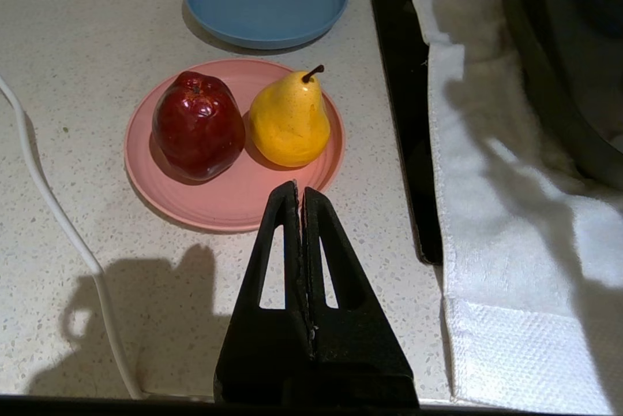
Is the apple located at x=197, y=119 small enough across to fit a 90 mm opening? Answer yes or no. yes
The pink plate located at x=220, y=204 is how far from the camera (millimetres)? 315 mm
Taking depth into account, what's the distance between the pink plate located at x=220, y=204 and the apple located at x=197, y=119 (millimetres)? 77 mm
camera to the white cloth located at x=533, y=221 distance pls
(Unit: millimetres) 309 mm
